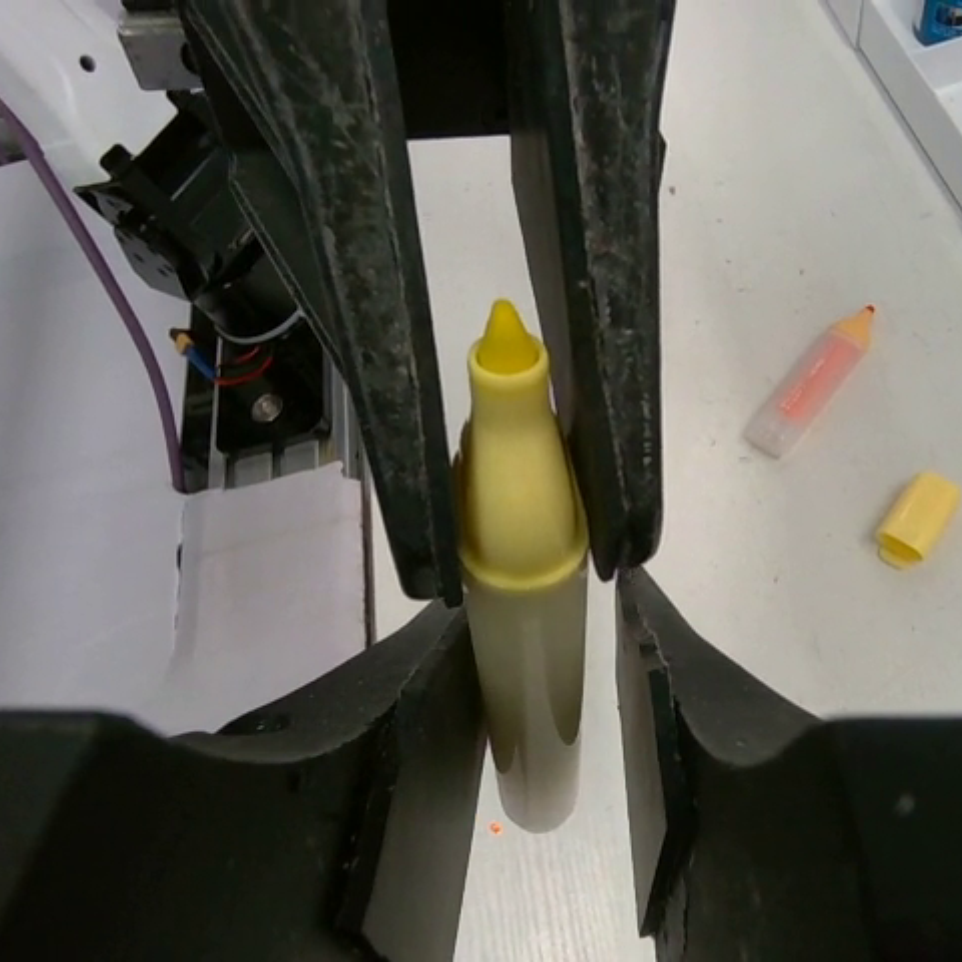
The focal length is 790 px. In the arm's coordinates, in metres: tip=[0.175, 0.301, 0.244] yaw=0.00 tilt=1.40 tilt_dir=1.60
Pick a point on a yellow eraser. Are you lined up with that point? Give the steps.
Yellow eraser: pixel (908, 532)
Spot straight below the gripper: (558, 579)
Error right in the image ≈ 0.119 m
Error up in the image ≈ 0.100 m
Image right, in the arm's axes = (cos(yaw), sin(yaw)) = (cos(0.00), sin(0.00)) = (1.000, 0.000)
Image up, in the arm's axes = (-sin(yaw), cos(yaw)) = (0.000, 1.000)
Move = error right · image right + error up · image up = 0.119 · (1.000, 0.000) + 0.100 · (0.000, 1.000) = (0.119, 0.100) m
Goal = tip + move = (0.175, 0.301) + (0.119, 0.100) = (0.294, 0.401) m
Distance to move = √(0.119² + 0.100²) = 0.155 m
Lined up (within 0.02 m)? 0.155 ≥ 0.02, so no
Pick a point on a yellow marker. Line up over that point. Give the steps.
Yellow marker: pixel (522, 542)
Spot straight below the gripper: (558, 579)
Error right in the image ≈ 0.010 m, ignoring height (the point only appears left of the landing spot because of the viewpoint)
Error up in the image ≈ -0.024 m, ignoring height (the point only appears above the landing spot because of the viewpoint)
Image right, in the arm's axes = (cos(yaw), sin(yaw)) = (cos(0.00), sin(0.00)) = (1.000, 0.000)
Image up, in the arm's axes = (-sin(yaw), cos(yaw)) = (0.000, 1.000)
Move = error right · image right + error up · image up = 0.010 · (1.000, 0.000) + (-0.024) · (0.000, 1.000) = (0.010, -0.024) m
Goal = tip + move = (0.175, 0.301) + (0.010, -0.024) = (0.185, 0.277) m
Distance to move = √(0.010² + (-0.024)²) = 0.026 m
Already lined up (within 0.02 m)? 0.026 ≥ 0.02, so no
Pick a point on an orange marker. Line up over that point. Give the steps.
Orange marker: pixel (828, 359)
Spot straight below the gripper: (558, 579)
Error right in the image ≈ 0.098 m
Error up in the image ≈ 0.201 m
Image right, in the arm's axes = (cos(yaw), sin(yaw)) = (cos(0.00), sin(0.00)) = (1.000, 0.000)
Image up, in the arm's axes = (-sin(yaw), cos(yaw)) = (0.000, 1.000)
Move = error right · image right + error up · image up = 0.098 · (1.000, 0.000) + 0.201 · (0.000, 1.000) = (0.098, 0.201) m
Goal = tip + move = (0.175, 0.301) + (0.098, 0.201) = (0.273, 0.502) m
Distance to move = √(0.098² + 0.201²) = 0.224 m
Already lined up (within 0.02 m)? 0.224 ≥ 0.02, so no
